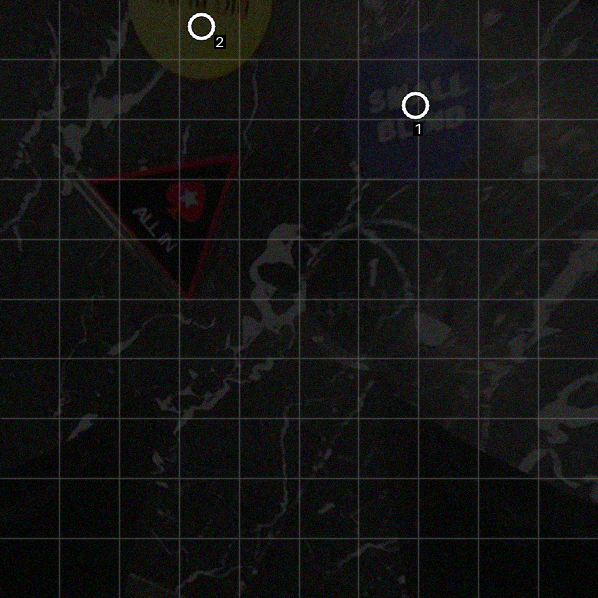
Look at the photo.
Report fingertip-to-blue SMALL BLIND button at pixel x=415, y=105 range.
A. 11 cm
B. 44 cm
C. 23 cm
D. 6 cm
A. 11 cm

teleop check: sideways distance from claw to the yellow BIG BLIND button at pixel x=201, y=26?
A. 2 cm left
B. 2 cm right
A. 2 cm left

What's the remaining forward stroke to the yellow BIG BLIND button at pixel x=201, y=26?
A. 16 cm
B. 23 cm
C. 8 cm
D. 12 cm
D. 12 cm

